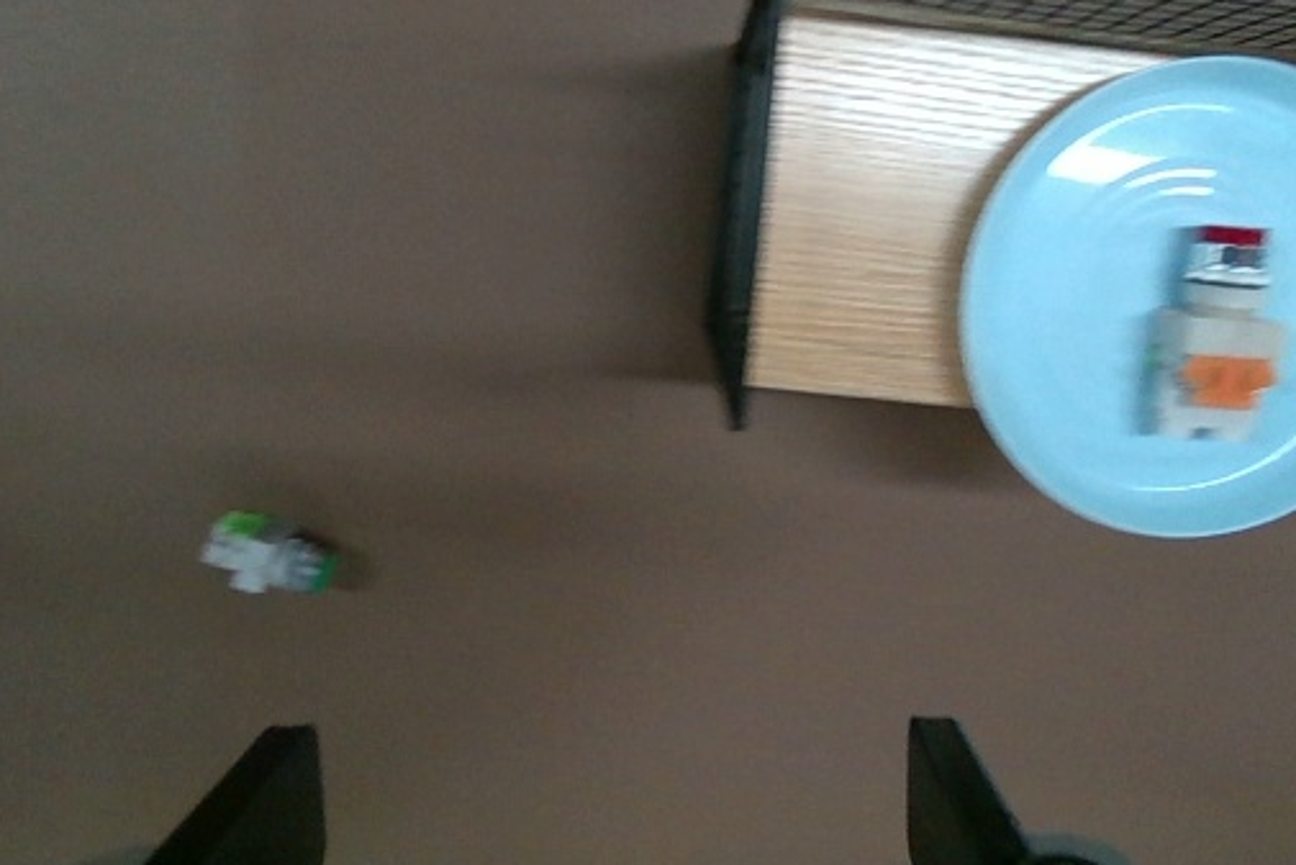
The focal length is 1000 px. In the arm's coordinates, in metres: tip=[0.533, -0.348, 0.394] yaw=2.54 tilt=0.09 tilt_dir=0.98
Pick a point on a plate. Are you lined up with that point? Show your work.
Plate: pixel (1061, 296)
Where the gripper would land: (663, 349)
Error right in the image ≈ 0.158 m
Error up in the image ≈ 0.045 m
Image right, in the arm's axes = (cos(yaw), sin(yaw)) = (cos(2.54), sin(2.54)) = (-0.824, 0.566)
Image up, in the arm's axes = (-sin(yaw), cos(yaw)) = (-0.566, -0.824)
Move = error right · image right + error up · image up = 0.158 · (-0.824, 0.566) + 0.045 · (-0.566, -0.824) = (-0.156, 0.052) m
Target = tip + move = (0.533, -0.348) + (-0.156, 0.052) = (0.377, -0.296) m
Distance to move = √((-0.156)² + 0.052²) = 0.164 m
Lined up (within 0.02 m)? 0.164 ≥ 0.02, so no
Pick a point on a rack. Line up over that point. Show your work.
Rack: pixel (858, 204)
Where the gripper would land: (663, 349)
Error right in the image ≈ 0.081 m
Error up in the image ≈ 0.082 m
Image right, in the arm's axes = (cos(yaw), sin(yaw)) = (cos(2.54), sin(2.54)) = (-0.824, 0.566)
Image up, in the arm's axes = (-sin(yaw), cos(yaw)) = (-0.566, -0.824)
Move = error right · image right + error up · image up = 0.081 · (-0.824, 0.566) + 0.082 · (-0.566, -0.824) = (-0.113, -0.022) m
Target = tip + move = (0.533, -0.348) + (-0.113, -0.022) = (0.420, -0.370) m
Distance to move = √((-0.113)² + (-0.022)²) = 0.115 m
Lined up before the move (within 0.02 m)? 0.115 ≥ 0.02, so no
